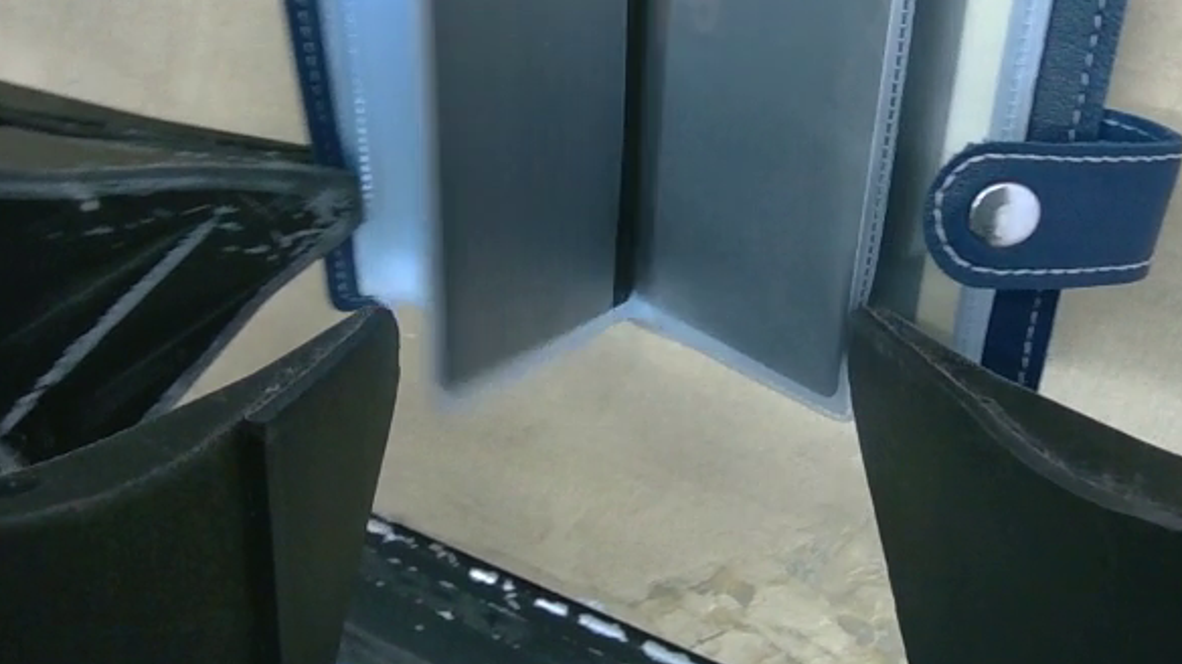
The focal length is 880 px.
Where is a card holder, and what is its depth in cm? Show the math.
Pixel: (693, 211)
Edges: (309, 118), (1099, 115)
Apparent span = √((1099 − 309)² + (118 − 115)²) = 790 px
Physical span ≈ 14.3 cm
Distance from the camera = focal length × physical span / apparent span = 880 × 14.3 / 790 = 15.9 cm
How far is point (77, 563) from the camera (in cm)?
6.4
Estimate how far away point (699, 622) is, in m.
0.226
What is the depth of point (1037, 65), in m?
0.127
